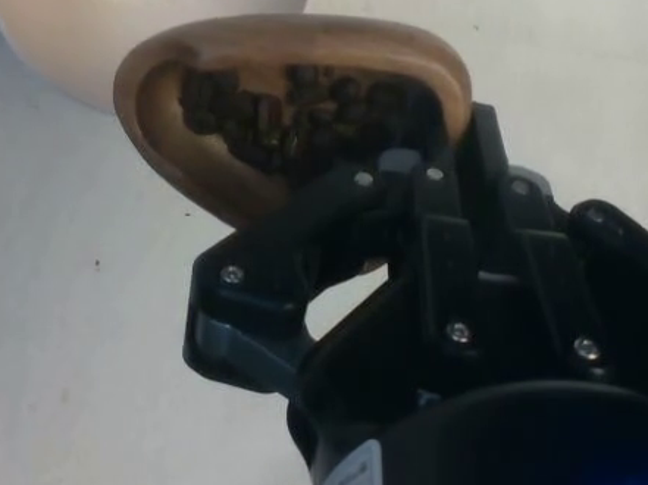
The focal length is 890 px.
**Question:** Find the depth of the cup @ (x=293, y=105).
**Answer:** 20.8 centimetres or so.

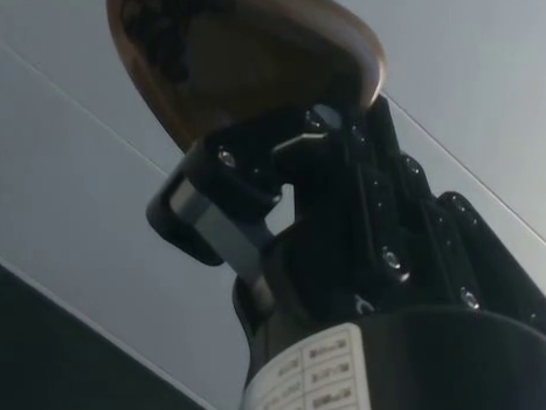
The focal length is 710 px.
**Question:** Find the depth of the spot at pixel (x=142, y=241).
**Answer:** 136.9 centimetres or so.

